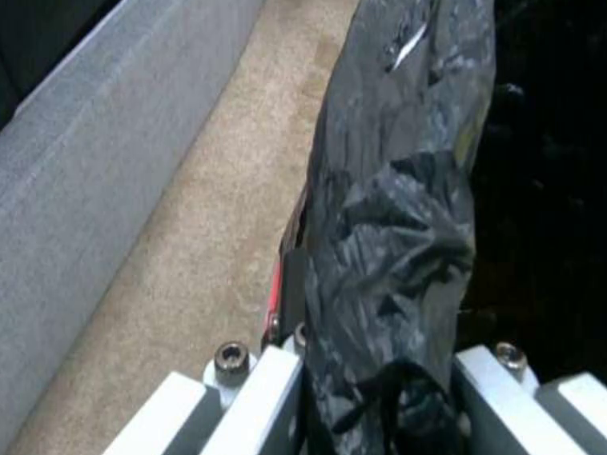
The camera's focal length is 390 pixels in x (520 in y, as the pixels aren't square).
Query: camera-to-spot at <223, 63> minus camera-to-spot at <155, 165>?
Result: ~13.1 cm.
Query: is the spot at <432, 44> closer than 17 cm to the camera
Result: Yes.
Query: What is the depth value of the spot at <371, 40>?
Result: ~9.2 cm.
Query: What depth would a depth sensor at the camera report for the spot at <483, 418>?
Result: ~7.5 cm.
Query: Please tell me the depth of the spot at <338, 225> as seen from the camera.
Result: ~7.9 cm.
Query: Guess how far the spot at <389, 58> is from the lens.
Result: ~8.8 cm.
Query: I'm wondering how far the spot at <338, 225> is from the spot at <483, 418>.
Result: ~4.0 cm.
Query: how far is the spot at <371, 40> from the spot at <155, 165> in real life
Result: ~45.3 cm.
